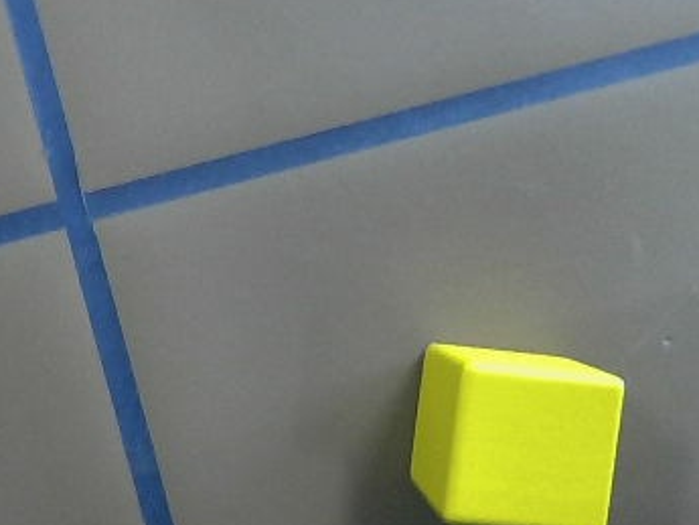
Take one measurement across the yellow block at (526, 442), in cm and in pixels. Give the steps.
Actual size: about 6.4 cm
Opposite edges: (415, 430), (616, 452)
Size in pixels = sqrt((616 - 415)^2 + (452 - 430)^2) = 202 px
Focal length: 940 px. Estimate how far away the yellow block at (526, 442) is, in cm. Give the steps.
Distance = focal length * actual size / size in pixels = 940 * 6.4 / 202 = 29.8 cm
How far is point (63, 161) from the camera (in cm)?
32.2
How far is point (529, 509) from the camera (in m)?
0.282
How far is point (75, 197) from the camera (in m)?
0.323
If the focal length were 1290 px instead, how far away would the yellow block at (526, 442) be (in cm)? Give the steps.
Distance = focal length * actual size / size in pixels = 1290 * 6.4 / 202 = 40.9 cm
